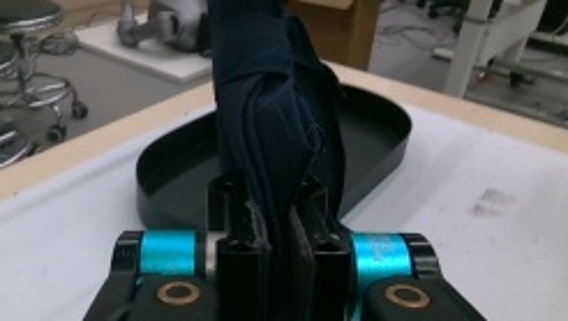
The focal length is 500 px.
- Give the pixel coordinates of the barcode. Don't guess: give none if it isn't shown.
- none
- Is the spot at pixel (172,58) at less than 600 cm from the camera?
- yep
- Which is nearest the camera out of the tray @ (377,128) and the spot at pixel (65,299)? Don't guess: give none if it isn't shown.
- the spot at pixel (65,299)
- Which is farther away in this picture, the spot at pixel (319,234) or the spot at pixel (114,84)?
- the spot at pixel (114,84)
